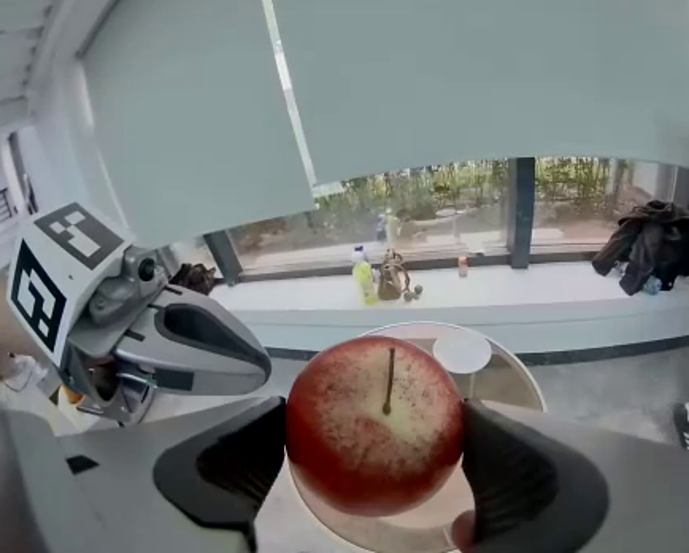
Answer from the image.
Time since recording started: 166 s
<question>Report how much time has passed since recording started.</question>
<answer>166 seconds</answer>
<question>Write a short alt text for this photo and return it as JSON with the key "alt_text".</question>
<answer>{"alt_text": "A red apple held between two dark gripper fingers above a round table, with a windowsill and lowered blinds in the background."}</answer>
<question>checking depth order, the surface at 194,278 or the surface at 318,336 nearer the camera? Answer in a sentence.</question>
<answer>Of the surface at 194,278 and the surface at 318,336, the camera is closer to the surface at 318,336.</answer>
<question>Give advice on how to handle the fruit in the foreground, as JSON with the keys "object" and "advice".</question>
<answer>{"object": "red apple", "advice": "Hold it with gentle, even pressure on both sides to avoid bruising, and lower it slowly before letting go so it doesn't roll away."}</answer>
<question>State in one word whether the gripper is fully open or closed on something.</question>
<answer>Closed</answer>
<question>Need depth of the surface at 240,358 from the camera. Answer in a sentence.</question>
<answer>The surface at 240,358 lies at roughly 0.164 metres from the camera.</answer>
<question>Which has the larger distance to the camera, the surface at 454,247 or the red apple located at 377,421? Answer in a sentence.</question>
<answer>As for the surface at 454,247 and the red apple located at 377,421, the farther away is the surface at 454,247.</answer>
